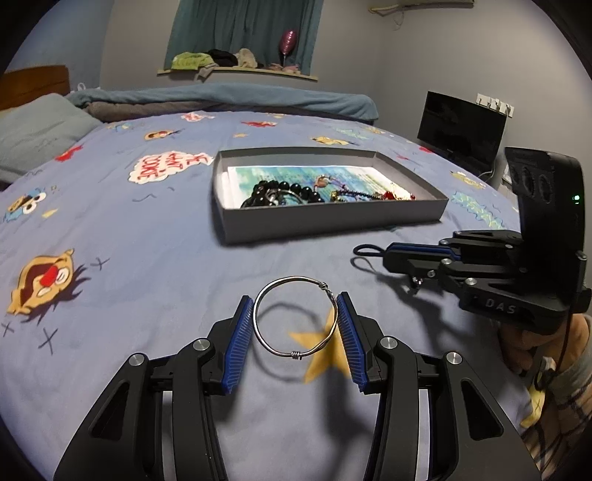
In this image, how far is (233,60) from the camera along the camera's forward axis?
1.673 m

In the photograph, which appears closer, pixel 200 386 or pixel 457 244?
pixel 200 386

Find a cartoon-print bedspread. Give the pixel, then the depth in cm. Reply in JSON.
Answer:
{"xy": [148, 259], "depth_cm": 16.4}

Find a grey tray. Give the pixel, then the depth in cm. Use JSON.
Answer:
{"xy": [333, 222], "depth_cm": 21.8}

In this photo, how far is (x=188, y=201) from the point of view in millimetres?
244

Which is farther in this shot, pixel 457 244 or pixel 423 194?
pixel 423 194

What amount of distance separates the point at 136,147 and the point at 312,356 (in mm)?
565

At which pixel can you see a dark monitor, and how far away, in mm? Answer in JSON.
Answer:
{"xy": [461, 130], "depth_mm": 1136}

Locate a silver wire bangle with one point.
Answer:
[292,280]

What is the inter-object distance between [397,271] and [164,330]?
0.169 m

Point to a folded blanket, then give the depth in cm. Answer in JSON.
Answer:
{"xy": [222, 98], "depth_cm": 92.0}

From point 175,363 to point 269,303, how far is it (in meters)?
0.088

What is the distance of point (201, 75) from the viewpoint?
155.1 cm

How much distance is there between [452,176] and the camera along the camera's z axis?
21.29 inches

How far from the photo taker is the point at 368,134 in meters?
0.817

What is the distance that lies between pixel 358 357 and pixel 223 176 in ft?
0.990

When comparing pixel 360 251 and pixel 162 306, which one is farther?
pixel 360 251

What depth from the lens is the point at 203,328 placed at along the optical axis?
0.124m

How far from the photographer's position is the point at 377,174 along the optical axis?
0.388 metres

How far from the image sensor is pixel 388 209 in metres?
0.232

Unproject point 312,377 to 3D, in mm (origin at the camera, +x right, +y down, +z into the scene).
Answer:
(9, 75, 114)

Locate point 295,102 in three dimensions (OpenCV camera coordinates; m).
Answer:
(-0.002, -0.756, 1.042)
